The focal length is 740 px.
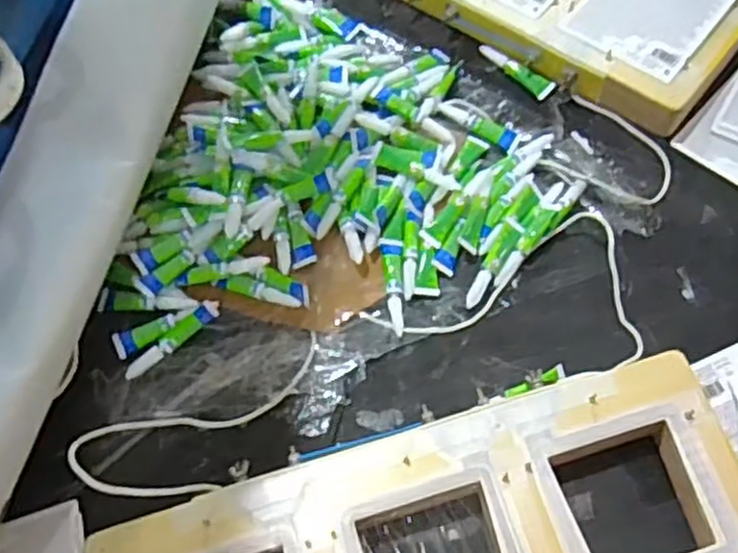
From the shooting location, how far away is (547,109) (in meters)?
0.673

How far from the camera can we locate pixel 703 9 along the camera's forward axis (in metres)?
0.661

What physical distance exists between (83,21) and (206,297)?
22.5 cm

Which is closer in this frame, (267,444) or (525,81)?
(267,444)

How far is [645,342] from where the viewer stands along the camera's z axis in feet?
1.816

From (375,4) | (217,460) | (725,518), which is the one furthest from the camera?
(375,4)

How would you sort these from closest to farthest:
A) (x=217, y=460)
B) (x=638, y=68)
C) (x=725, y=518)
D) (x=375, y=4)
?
(x=725, y=518), (x=217, y=460), (x=638, y=68), (x=375, y=4)

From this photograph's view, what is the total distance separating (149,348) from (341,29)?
1.174 feet

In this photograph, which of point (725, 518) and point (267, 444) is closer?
point (725, 518)

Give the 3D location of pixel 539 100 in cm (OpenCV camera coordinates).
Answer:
(15.9, -16.1, 67.7)

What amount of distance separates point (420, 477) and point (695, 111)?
0.419 metres

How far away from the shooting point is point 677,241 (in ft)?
1.953

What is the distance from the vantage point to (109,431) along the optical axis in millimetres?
553

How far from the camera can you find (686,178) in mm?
619

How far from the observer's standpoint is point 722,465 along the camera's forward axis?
46.7 cm

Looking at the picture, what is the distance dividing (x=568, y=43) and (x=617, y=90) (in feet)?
0.204

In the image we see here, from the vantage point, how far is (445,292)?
1.922 feet

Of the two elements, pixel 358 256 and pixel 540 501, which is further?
pixel 358 256

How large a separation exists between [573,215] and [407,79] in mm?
197

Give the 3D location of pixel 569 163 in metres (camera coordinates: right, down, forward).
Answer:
(0.176, -0.097, 0.635)

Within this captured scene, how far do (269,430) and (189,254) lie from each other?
16.1cm

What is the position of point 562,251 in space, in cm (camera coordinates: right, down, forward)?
(16.2, -2.0, 60.0)

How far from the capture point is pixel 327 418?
1.793 ft
